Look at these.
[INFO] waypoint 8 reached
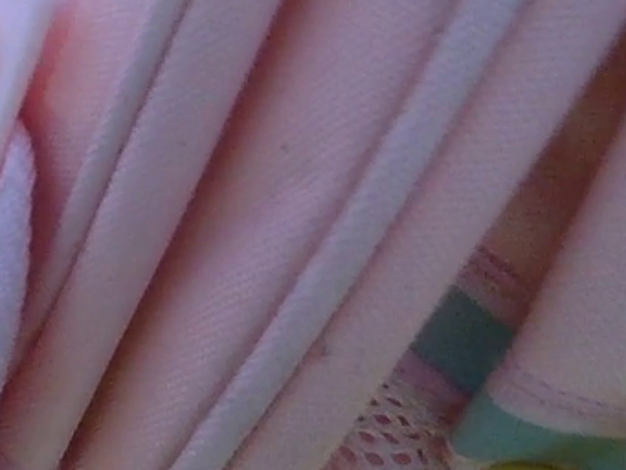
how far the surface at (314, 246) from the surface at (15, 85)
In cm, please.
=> 4.2 cm.
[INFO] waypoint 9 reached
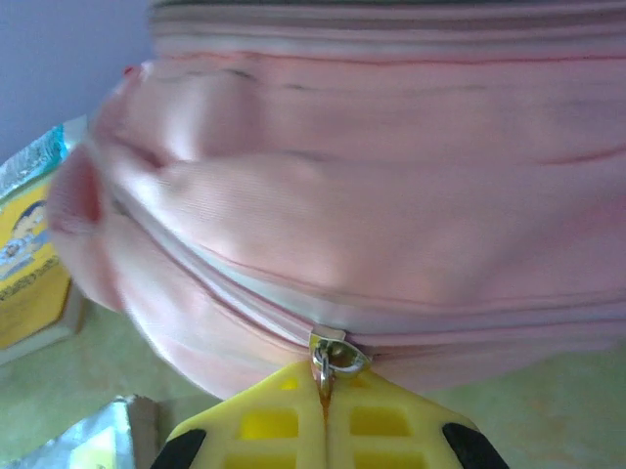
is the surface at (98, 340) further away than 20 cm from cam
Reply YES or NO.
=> YES.
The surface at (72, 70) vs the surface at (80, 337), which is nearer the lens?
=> The surface at (80, 337).
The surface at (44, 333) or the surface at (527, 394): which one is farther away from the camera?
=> The surface at (44, 333).
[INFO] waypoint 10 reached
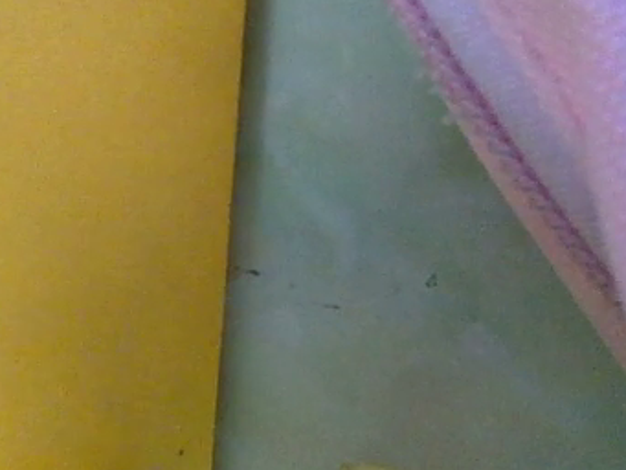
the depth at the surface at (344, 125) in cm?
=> 9.0 cm.
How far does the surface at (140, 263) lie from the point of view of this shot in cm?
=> 8.8 cm.
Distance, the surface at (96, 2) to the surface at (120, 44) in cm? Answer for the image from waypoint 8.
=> 0.7 cm.
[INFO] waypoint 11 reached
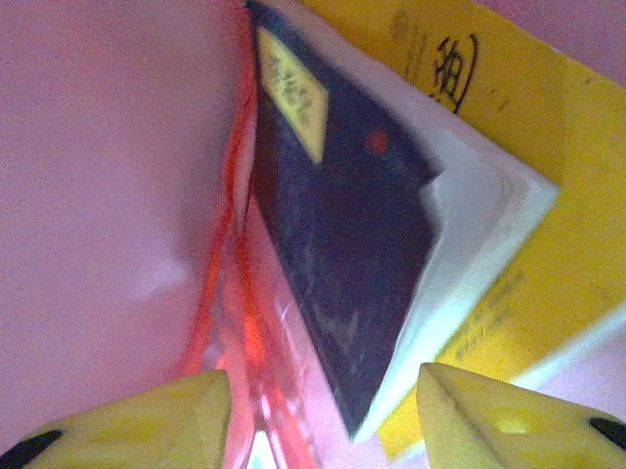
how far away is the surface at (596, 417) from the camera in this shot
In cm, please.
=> 6.3 cm.
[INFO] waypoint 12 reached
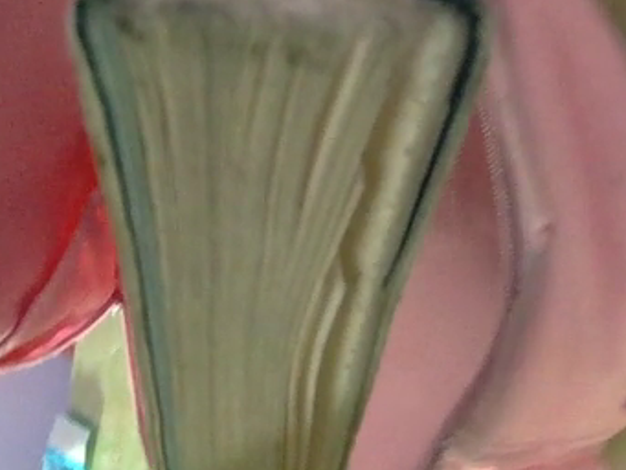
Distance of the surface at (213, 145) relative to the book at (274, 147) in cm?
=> 0.4 cm.
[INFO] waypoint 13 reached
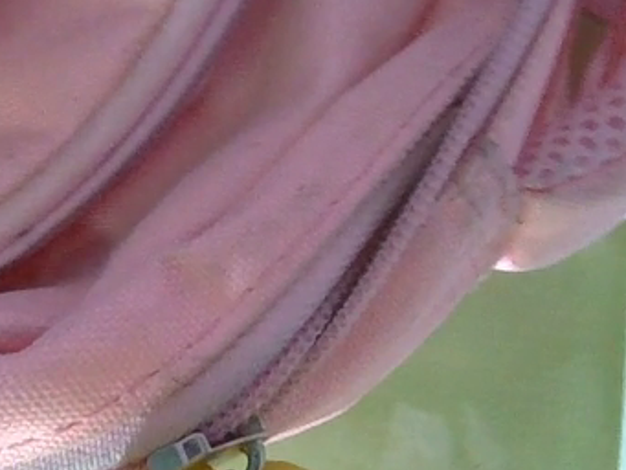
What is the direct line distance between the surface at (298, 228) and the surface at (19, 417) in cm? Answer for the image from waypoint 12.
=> 73.7 cm.
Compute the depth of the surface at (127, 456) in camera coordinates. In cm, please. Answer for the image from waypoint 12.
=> 53.0 cm.
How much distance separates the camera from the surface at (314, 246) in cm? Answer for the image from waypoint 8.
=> 7.9 cm.
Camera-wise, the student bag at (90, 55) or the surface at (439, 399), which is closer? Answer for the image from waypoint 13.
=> The student bag at (90, 55).
